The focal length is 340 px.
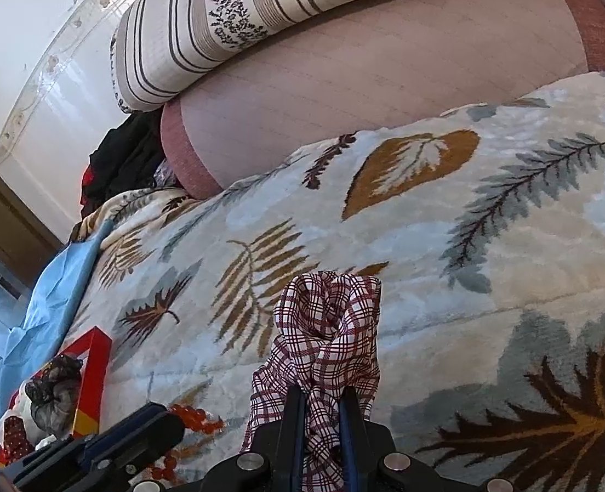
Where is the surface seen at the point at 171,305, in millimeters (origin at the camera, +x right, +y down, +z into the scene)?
(-142, 60, 340)

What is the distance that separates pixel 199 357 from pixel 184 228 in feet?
0.870

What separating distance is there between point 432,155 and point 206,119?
1.197 feet

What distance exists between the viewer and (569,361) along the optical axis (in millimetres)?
124

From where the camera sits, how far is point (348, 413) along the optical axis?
9.2 centimetres

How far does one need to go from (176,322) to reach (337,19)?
0.428 m

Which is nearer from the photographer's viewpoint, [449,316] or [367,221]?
[449,316]

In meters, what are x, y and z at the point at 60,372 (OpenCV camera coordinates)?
(-0.273, 0.124, 0.283)

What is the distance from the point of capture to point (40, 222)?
1.041 meters

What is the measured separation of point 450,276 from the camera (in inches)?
7.86

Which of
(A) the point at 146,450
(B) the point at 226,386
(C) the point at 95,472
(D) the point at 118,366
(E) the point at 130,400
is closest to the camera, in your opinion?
(C) the point at 95,472

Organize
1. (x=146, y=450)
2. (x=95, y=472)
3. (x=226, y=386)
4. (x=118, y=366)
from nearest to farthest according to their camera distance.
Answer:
(x=95, y=472)
(x=146, y=450)
(x=226, y=386)
(x=118, y=366)

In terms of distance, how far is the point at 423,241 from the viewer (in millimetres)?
233

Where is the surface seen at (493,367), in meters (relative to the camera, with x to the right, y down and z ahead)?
(0.100, 0.060, 0.146)

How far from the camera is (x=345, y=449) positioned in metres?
0.078

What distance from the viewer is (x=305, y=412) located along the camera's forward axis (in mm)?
96

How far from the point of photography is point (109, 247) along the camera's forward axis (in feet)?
1.919

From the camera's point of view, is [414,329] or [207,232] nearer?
[414,329]

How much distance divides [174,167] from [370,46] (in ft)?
1.308

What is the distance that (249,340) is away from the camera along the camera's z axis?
0.247m

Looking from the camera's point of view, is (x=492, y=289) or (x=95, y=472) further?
(x=492, y=289)

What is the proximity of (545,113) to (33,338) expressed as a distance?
35.77 inches

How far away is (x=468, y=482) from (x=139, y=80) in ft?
1.997
